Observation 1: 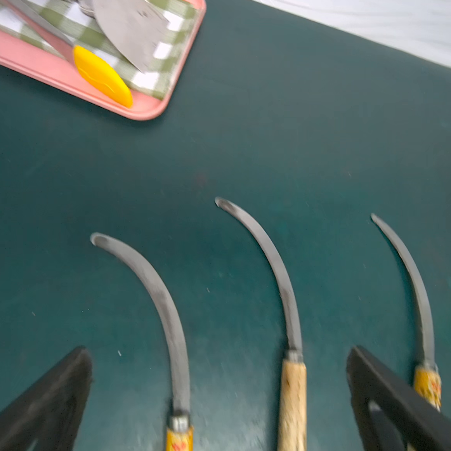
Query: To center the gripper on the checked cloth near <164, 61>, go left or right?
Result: My answer: left.
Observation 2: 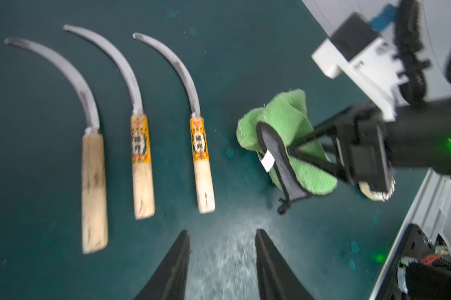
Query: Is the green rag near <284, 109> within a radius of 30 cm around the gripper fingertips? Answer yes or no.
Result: yes
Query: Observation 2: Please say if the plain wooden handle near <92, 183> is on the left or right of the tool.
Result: Left, I think.
